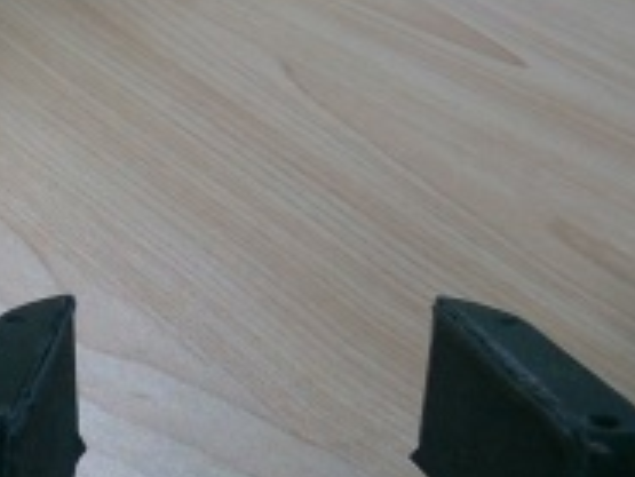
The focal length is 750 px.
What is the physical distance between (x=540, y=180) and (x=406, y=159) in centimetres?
3.7

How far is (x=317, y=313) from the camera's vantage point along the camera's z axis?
7.25 inches

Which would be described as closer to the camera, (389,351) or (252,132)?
(389,351)

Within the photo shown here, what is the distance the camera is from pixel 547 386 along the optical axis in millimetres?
82

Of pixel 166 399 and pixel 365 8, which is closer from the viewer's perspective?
pixel 166 399

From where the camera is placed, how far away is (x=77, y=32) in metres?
0.23

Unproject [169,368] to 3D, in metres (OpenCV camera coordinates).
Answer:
(-0.034, 0.030, 0.168)

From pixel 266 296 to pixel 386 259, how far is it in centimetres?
3.4

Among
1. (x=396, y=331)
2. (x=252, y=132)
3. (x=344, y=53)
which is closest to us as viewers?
(x=396, y=331)

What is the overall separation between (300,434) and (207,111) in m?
0.10

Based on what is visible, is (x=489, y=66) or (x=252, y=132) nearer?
(x=252, y=132)

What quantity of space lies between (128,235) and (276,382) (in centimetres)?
5.5

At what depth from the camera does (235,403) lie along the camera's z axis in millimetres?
166

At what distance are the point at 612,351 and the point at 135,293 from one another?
116 millimetres

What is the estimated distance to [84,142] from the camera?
20.5cm

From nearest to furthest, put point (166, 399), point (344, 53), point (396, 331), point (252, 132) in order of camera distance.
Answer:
point (166, 399) < point (396, 331) < point (252, 132) < point (344, 53)

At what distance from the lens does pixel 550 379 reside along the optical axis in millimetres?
84

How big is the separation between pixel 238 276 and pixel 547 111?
0.11m

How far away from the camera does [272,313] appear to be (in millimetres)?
182

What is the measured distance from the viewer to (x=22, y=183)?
19.3 cm

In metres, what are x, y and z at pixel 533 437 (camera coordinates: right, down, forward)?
(0.022, 0.021, 0.080)

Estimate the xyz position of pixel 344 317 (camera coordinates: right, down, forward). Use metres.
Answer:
(0.006, 0.019, 0.185)

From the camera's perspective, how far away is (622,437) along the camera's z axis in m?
0.07
